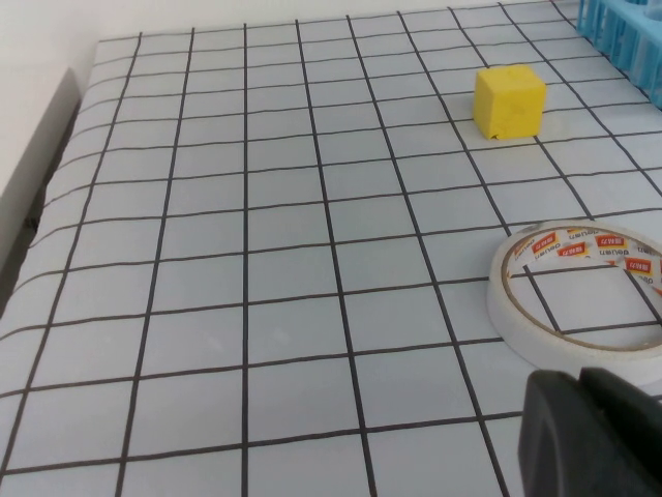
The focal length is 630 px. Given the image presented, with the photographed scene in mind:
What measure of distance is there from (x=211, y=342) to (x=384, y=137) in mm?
217

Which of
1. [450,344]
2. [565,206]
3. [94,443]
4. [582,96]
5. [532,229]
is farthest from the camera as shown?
[582,96]

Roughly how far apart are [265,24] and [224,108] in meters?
0.177

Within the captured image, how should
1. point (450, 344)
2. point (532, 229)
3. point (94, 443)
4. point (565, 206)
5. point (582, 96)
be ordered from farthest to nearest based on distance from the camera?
point (582, 96), point (565, 206), point (532, 229), point (450, 344), point (94, 443)

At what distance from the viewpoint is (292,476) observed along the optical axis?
25.5 centimetres

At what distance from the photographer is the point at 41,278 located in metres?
0.358

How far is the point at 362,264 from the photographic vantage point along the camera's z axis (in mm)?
350

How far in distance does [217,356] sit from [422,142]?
8.97 inches

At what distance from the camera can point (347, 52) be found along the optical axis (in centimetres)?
57.6

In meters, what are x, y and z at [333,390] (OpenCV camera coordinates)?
(0.000, 0.062, 0.286)

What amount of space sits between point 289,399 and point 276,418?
1.1 cm

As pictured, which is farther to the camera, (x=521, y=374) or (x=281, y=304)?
(x=281, y=304)

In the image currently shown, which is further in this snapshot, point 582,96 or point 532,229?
point 582,96

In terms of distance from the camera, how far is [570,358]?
0.901 ft

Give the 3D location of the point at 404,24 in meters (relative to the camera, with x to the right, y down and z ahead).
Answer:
(0.070, -0.226, 0.621)

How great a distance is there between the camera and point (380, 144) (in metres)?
0.449

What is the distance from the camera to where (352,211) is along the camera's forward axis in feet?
1.275

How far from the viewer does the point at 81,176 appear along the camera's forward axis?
437 millimetres

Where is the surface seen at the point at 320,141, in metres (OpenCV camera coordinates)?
(-0.010, -0.082, 0.457)

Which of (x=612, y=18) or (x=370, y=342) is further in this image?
(x=612, y=18)

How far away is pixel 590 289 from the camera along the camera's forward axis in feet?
1.070

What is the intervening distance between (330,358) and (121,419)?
9.7 cm

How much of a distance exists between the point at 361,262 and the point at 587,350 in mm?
128
